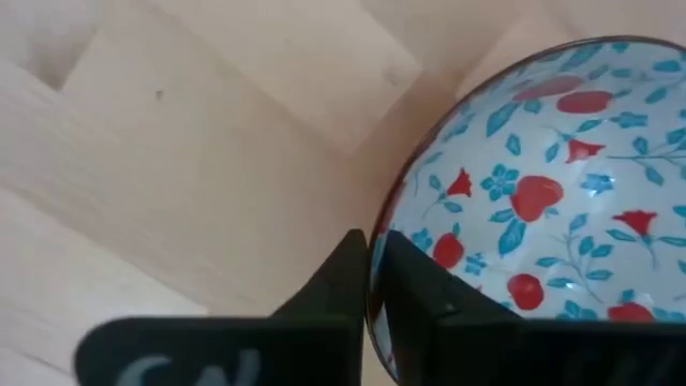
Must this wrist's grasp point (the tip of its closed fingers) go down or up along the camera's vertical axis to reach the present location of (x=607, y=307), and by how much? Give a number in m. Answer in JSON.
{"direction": "down", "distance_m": 0.028}

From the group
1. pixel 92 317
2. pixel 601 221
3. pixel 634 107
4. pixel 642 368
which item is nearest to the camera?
pixel 642 368

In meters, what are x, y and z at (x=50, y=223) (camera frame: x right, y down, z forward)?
(-0.139, 0.014, 0.163)

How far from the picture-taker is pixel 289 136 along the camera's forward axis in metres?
0.158

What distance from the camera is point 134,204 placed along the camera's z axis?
16.3 centimetres

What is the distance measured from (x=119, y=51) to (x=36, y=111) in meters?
0.045

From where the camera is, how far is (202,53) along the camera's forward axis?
147 mm

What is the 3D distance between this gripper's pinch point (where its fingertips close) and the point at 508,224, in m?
0.067

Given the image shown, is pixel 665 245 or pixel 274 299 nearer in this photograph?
pixel 665 245

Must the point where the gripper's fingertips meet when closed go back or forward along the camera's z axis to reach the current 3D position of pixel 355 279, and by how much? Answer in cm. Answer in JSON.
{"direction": "back", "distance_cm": 3.8}

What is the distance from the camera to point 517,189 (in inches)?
5.46

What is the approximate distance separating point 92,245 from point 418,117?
0.169 meters

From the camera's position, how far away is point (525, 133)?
0.427 feet

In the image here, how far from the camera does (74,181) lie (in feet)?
0.515

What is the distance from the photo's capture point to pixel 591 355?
0.034 metres

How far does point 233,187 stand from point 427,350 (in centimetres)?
12.3

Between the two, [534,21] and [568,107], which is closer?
[568,107]

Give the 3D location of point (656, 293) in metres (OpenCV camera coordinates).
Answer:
(0.125, 0.040, 0.137)

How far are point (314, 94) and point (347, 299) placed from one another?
11.1cm

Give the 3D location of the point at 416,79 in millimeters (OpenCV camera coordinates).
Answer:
(33, -50, 153)

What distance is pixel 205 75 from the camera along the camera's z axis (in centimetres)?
15.0

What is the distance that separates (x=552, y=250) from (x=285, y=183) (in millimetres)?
121

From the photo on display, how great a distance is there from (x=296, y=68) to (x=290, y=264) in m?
0.094

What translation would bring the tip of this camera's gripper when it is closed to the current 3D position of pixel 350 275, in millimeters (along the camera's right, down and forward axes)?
(-9, -1, -36)

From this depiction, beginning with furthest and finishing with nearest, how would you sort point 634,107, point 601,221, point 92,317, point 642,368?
point 92,317
point 601,221
point 634,107
point 642,368

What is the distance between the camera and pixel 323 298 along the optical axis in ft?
0.208
